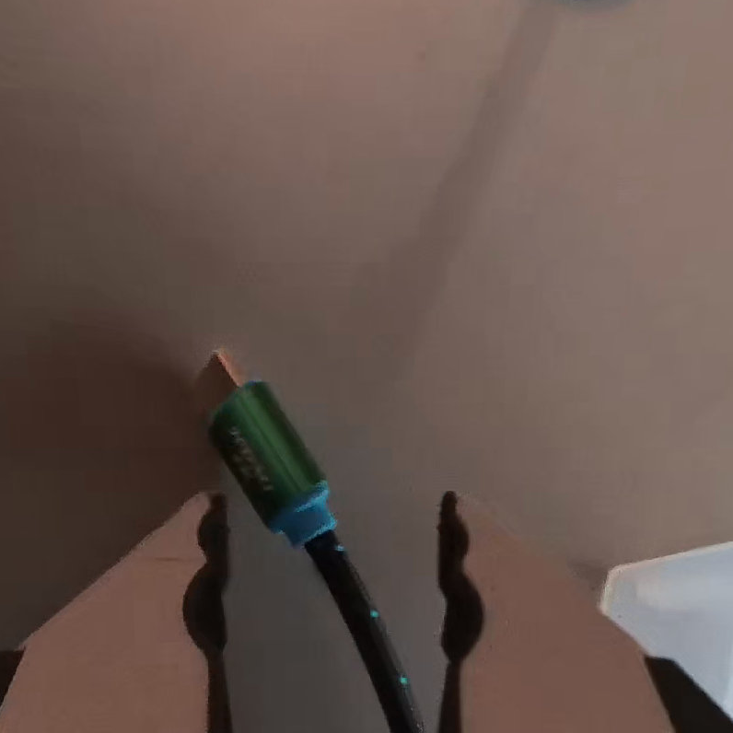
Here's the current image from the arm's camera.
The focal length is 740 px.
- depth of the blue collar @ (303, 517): 0.144 meters.
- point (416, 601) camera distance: 0.169 meters.
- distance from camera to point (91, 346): 0.159 meters.
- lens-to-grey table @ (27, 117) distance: 0.170 meters.
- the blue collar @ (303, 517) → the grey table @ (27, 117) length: 0.100 meters.
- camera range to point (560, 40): 0.235 meters.
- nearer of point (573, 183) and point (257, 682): Point (257, 682).
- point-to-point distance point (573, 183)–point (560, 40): 0.039 meters.
